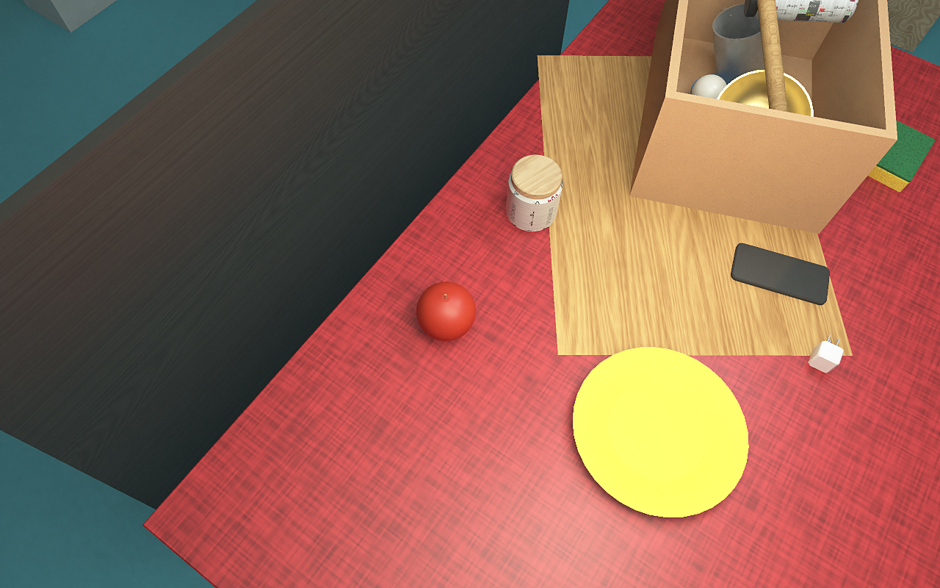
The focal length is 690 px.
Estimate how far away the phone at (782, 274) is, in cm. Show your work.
True span ≈ 14.3 cm
Edge pixels: (732, 260), (828, 287)
Apparent span = √((828 - 732)² + (287 - 260)²) = 100 px
Depth = focal length · true span / apparent span = 690 · 14.3 / 100 = 98.7 cm
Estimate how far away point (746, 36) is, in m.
1.19
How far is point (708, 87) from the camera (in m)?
1.12
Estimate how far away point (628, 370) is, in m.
0.95
